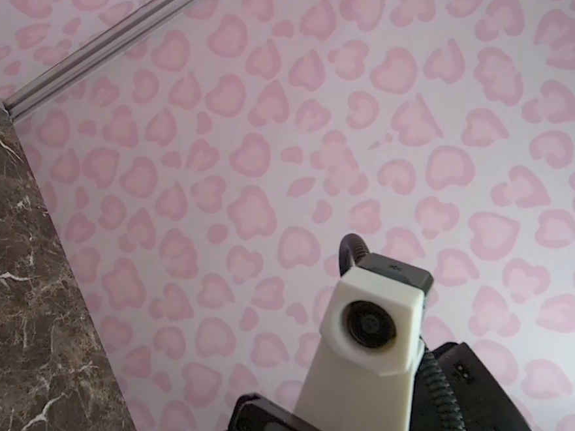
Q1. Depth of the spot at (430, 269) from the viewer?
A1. 76.6 cm from the camera.

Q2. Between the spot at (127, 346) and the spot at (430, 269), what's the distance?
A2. About 52.9 cm, straight-line.

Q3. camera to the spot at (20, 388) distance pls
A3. Estimated at 45.4 cm.

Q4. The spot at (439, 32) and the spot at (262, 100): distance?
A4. Roughly 29.4 cm.

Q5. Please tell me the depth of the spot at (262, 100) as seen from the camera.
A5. That's 76.5 cm.

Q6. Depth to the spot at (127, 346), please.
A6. Looks like 75.7 cm.

